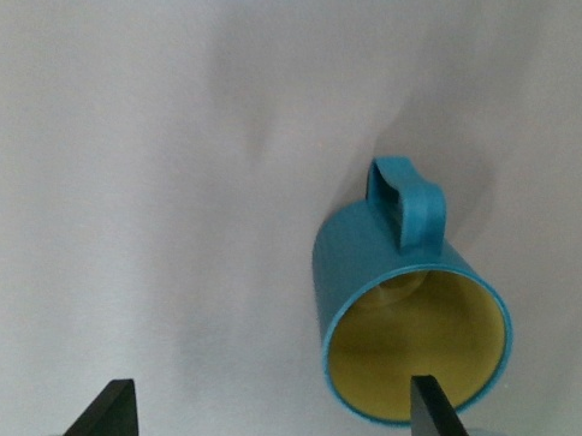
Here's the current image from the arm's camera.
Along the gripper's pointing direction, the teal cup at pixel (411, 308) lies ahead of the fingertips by 98 millimeters.
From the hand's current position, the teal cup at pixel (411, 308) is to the right.
